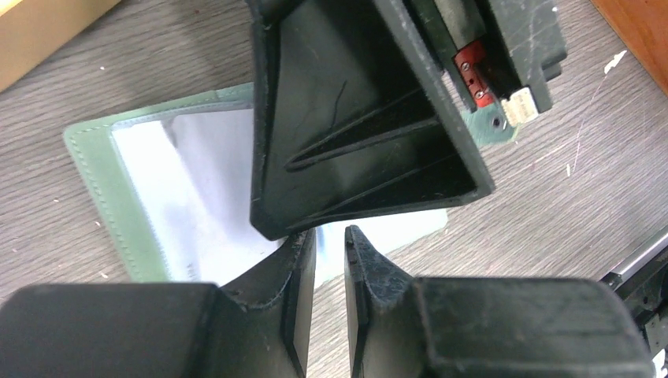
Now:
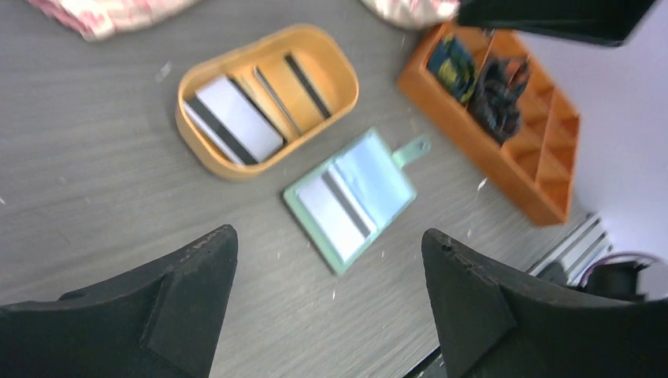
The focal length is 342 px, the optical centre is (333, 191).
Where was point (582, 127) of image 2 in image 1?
out of view
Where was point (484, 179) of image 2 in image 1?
[622, 53]
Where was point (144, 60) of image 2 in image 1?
out of view
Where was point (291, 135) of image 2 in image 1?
out of view
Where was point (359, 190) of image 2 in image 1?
hidden
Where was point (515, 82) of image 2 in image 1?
out of view
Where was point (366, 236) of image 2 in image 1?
hidden
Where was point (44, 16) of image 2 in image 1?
out of view
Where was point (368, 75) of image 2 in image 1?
out of view
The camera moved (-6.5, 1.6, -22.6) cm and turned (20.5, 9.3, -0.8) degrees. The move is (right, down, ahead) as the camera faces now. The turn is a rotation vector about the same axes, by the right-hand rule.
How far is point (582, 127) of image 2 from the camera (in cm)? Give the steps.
Match in image 1: out of view, so can't triangulate
Depth ≈ 65.2 cm
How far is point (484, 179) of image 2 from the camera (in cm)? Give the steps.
Match in image 1: (622, 53)
Lens distortion: small
With the camera's turn undone = (622, 53) rotated by (-20.5, -9.3, 0.8) degrees = (524, 193)
Disparity in x = 524 - 484 = 40 px
Pixels from centre = 524 - 333 = 191 px
Depth = (focal length · move right - pixels from centre · move ahead) / disparity = (342 · (-6.5) - 191 · (-22.6)) / 40 = (-2223 - (-4316.6)) / 40 = 2093.6 / 40 = 52.3 cm
